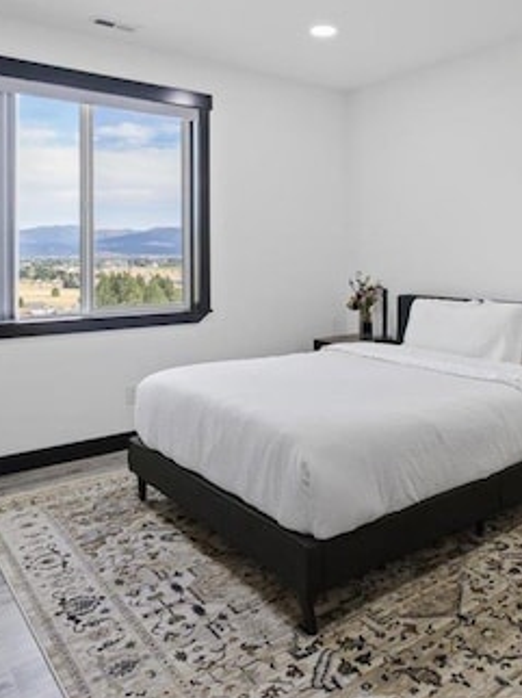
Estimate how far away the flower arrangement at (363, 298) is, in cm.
492.2
